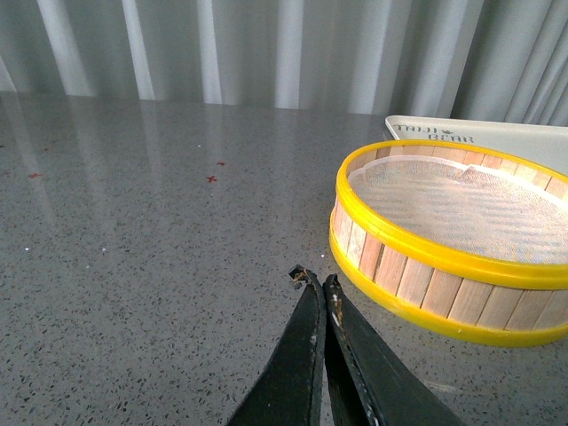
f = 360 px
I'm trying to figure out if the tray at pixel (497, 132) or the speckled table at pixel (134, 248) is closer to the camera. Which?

speckled table

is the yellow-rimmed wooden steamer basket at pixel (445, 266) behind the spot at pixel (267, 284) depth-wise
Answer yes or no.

no

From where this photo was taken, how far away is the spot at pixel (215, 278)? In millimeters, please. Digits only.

279

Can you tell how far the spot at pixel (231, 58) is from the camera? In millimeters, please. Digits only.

674

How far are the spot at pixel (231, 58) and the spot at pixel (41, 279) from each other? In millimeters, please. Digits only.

544

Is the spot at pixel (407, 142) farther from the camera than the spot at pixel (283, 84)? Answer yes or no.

no

